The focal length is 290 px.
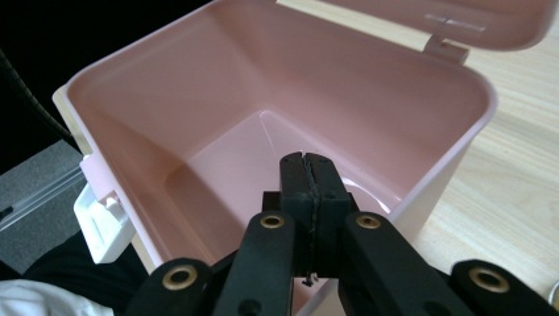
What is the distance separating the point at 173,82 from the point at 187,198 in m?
0.105

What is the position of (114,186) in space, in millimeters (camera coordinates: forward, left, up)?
(123, 71, -12)

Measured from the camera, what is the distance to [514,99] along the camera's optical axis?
0.279 m

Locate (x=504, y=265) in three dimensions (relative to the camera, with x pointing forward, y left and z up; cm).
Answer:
(19.3, -15.3, -7.3)

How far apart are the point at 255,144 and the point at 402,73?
0.171 metres

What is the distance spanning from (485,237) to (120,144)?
0.943 ft

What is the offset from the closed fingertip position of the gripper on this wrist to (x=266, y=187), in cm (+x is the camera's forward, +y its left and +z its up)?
(15.1, 2.0, -2.1)

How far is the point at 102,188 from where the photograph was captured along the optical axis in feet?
0.407

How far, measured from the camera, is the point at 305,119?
0.280 m

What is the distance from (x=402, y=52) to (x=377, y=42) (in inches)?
0.62

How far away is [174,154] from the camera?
279 mm

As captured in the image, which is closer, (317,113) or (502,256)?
(502,256)

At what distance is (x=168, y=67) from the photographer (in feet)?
0.761

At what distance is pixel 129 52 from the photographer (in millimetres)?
209

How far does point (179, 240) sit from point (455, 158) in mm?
209

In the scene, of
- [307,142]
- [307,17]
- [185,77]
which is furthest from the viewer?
[307,142]

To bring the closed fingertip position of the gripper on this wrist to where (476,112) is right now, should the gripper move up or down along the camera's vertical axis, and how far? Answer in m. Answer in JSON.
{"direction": "up", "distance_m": 0.027}

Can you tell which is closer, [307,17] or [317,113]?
[307,17]

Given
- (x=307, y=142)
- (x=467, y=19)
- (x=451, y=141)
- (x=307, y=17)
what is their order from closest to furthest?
1. (x=467, y=19)
2. (x=451, y=141)
3. (x=307, y=17)
4. (x=307, y=142)

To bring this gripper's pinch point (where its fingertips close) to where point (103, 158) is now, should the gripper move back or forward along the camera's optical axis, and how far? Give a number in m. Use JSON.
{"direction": "forward", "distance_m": 0.023}

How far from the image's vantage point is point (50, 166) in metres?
1.313

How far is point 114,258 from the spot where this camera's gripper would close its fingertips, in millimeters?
99

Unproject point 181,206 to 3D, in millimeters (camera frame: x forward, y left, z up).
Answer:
(263, 90, -45)

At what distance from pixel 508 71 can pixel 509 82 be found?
0.018 meters

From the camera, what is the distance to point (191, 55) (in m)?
0.240

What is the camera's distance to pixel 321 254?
8.0 cm

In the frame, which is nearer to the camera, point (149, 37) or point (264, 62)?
point (149, 37)
